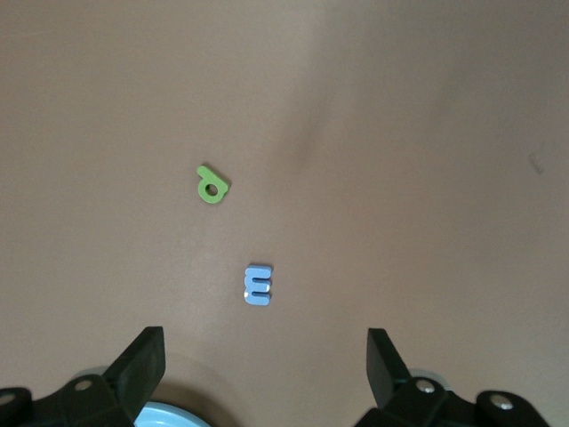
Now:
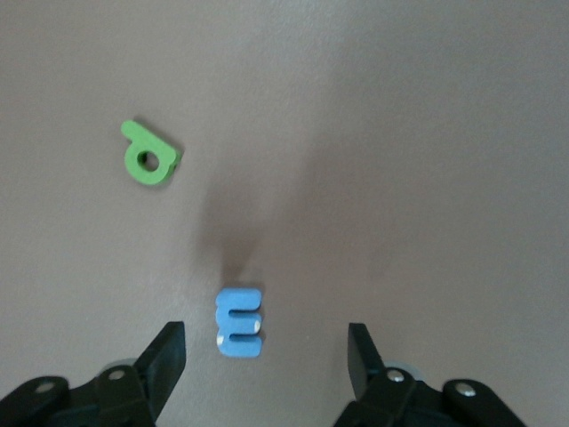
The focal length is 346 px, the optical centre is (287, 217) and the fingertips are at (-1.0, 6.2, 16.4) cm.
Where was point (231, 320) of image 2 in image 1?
[253, 284]
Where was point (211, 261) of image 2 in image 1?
[244, 249]
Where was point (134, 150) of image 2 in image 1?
[203, 183]
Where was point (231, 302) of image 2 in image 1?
[254, 273]
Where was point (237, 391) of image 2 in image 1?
[254, 325]
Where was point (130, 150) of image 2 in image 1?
[201, 183]
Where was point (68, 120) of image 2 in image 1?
[165, 162]
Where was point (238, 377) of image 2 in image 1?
[255, 317]
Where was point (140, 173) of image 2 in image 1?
[206, 196]
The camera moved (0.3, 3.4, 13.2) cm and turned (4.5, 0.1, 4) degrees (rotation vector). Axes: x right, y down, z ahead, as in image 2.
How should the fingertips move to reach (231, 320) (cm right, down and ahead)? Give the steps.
Same point in image 1: (253, 284)
Lens distortion: small
Without the rotation = (253, 284) rotated by (-4.5, -0.1, -4) degrees = (258, 315)
Shift in x = 258 - 231 = 27 px
Pixels from centre = 258 - 287 = -29 px
Depth = (focal length * move right - pixels from centre * move ahead) / shift = (346 * 0.3 - (-29) * 13.2) / 27 = (103.8 - (-382.8)) / 27 = 486.6 / 27 = 18.0 cm
Right of the camera = (x - centre x) * depth / focal length = (231 - 287) * 18.0 / 346 = -2.9 cm
Down from the camera = (y - centre y) * depth / focal length = (320 - 217) * 18.0 / 346 = 5.4 cm
Offset = (right, down, depth) - fingertips = (-2.9, 5.4, 18.0) - (-1.0, 6.2, 16.4) = (-1.9, -0.8, 1.6) cm
Between the fingers? no
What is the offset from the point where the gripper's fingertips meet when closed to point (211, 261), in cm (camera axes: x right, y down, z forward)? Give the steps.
Same point in image 1: (244, 249)
Lens distortion: small
Without the rotation = (244, 249) rotated by (-4.5, -0.1, -4) degrees = (246, 280)
Shift in x = 246 - 211 = 35 px
Pixels from centre = 246 - 287 = -41 px
Depth = (focal length * move right - pixels from centre * move ahead) / shift = (346 * 0.3 - (-41) * 13.2) / 35 = (103.8 - (-541.2)) / 35 = 645 / 35 = 18.4 cm
Right of the camera = (x - centre x) * depth / focal length = (211 - 287) * 18.4 / 346 = -4.0 cm
Down from the camera = (y - centre y) * depth / focal length = (261 - 217) * 18.4 / 346 = 2.3 cm
Offset = (right, down, depth) - fingertips = (-4.0, 2.3, 18.4) - (-1.0, 6.2, 16.4) = (-3.0, -3.9, 2.0) cm
Between the fingers? no
